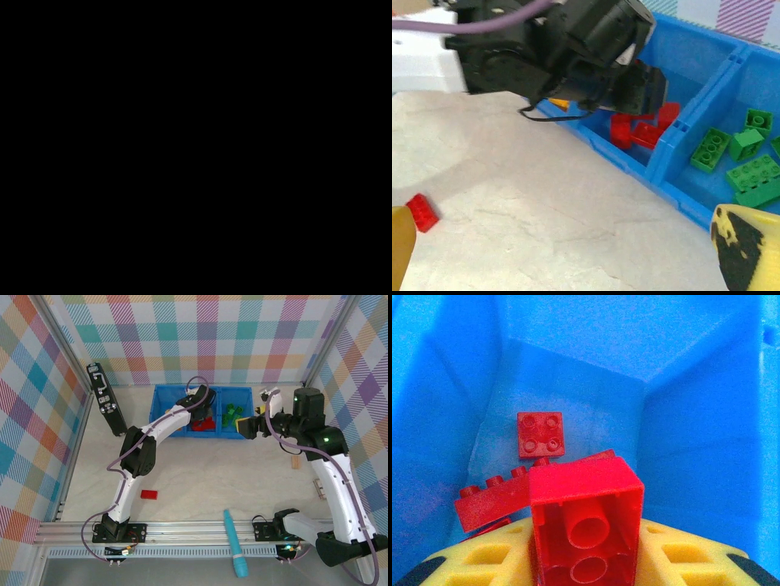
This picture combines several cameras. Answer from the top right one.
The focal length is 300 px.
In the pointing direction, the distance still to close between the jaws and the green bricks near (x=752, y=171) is 262 millimetres.
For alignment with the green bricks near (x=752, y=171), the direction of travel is right.
